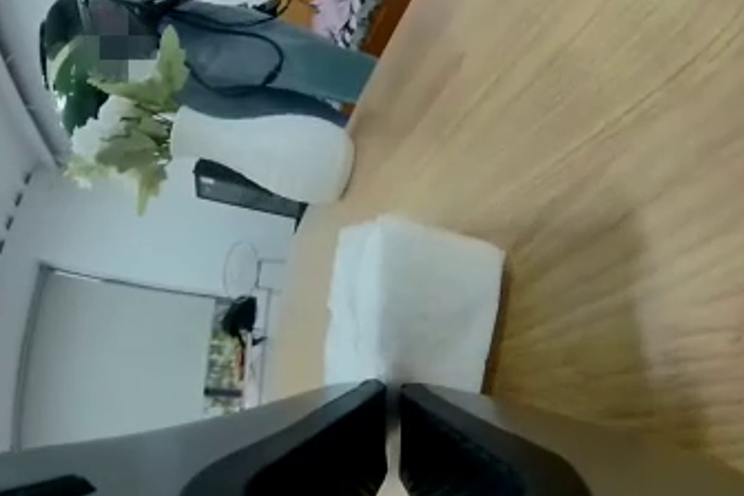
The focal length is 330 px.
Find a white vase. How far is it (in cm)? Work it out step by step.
Pixel: (295, 158)
Edges: (254, 183), (268, 115)
Size in the image = √((268 − 254)² + (183 − 115)²) = 69 px
True size ≈ 7.7 cm
Depth = focal length × true size ÷ size in the image = 330 × 7.7 ÷ 69 = 36.8 cm
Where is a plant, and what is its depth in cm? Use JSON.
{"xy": [118, 122], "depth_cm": 28.9}
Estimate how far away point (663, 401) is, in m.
0.069
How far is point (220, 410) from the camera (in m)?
2.576
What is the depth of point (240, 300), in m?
2.864
